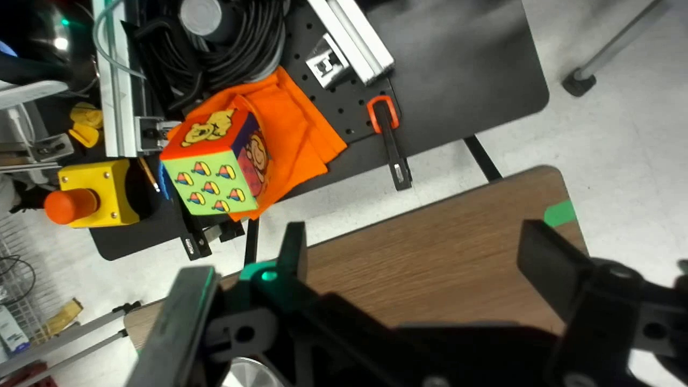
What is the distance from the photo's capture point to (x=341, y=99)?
441 millimetres

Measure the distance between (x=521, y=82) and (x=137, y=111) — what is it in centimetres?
42.4

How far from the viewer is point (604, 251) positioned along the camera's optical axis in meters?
1.088

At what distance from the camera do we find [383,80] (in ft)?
1.410

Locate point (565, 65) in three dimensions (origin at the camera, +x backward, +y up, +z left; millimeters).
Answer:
(-1023, 335, -572)

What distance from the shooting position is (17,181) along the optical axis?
1261 mm

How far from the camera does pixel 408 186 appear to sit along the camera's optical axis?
410mm

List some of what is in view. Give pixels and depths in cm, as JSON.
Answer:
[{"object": "picture cube", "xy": [214, 160], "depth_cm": 35.9}, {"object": "yellow stop-button box", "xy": [99, 193], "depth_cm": 46.1}]

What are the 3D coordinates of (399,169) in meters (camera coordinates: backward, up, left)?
(-0.413, 0.027, -0.057)

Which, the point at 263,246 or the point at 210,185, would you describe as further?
the point at 263,246

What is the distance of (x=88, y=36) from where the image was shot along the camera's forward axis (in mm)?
480

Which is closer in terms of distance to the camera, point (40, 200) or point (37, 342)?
point (40, 200)

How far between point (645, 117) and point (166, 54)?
113.1cm

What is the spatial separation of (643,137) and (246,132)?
108.3cm

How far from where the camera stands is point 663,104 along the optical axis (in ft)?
3.295

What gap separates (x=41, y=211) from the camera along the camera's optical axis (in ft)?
4.502

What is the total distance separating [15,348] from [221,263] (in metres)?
0.813

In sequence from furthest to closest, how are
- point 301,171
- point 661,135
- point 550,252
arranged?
point 661,135
point 301,171
point 550,252
